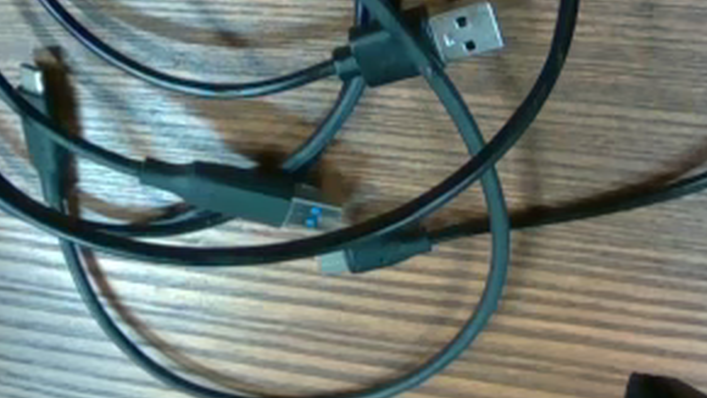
<question>Hey, which is nearer the camera, point <522, 203> or point <561, 40>?</question>
<answer>point <561, 40></answer>
<question>Of point <540, 220> and point <57, 367>, which one is farther from the camera?</question>
<answer>point <57, 367></answer>
<question>depth of point <493, 72>
Use cm. Digits only.</question>
<answer>17.9</answer>
<question>From this vantage point, how far off is point <652, 42>? Use cm. Digits only.</question>
<answer>16.9</answer>
<question>I need to know: is point <284, 3> over 10 cm from the camera? True or false?</question>
<answer>True</answer>
